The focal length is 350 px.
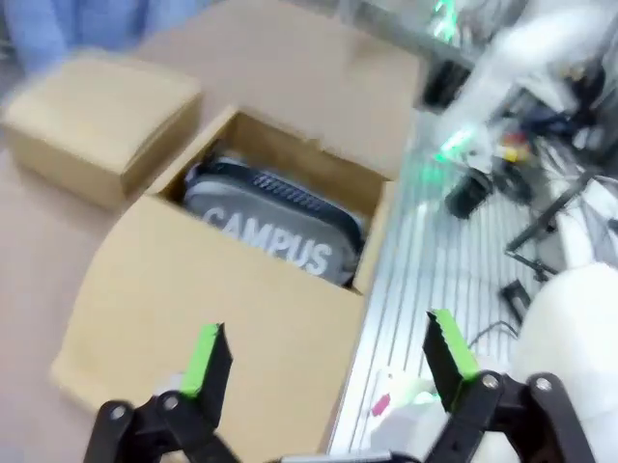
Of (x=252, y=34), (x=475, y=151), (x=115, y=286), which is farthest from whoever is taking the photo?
(x=475, y=151)

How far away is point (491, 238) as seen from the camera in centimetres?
78.9

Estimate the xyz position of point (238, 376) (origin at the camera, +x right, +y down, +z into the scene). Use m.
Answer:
(-0.056, 0.113, 0.263)

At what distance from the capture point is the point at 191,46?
2.114ft

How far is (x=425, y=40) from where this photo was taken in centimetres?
143.7

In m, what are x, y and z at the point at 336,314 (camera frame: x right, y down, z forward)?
(0.025, 0.071, 0.310)

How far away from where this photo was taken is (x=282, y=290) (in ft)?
1.018

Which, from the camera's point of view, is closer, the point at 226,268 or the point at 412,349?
the point at 226,268

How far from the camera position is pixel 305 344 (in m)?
0.288

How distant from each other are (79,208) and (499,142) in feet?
3.523

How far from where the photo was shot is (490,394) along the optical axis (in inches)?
3.15

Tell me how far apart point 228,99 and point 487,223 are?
0.676m

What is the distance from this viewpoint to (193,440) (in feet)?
0.243

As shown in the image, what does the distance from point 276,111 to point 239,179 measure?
276 mm

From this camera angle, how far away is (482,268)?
723mm

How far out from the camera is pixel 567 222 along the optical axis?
76.2 centimetres

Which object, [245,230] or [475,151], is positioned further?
[475,151]

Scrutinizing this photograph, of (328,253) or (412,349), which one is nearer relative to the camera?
(328,253)

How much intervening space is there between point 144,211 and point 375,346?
40.9 centimetres

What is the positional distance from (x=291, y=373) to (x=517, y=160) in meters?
1.008

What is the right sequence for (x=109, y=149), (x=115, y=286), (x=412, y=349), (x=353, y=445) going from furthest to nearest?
(x=412, y=349) → (x=353, y=445) → (x=109, y=149) → (x=115, y=286)

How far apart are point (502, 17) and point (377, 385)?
2.153m

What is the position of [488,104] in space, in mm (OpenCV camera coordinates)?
(460, -339, 775)
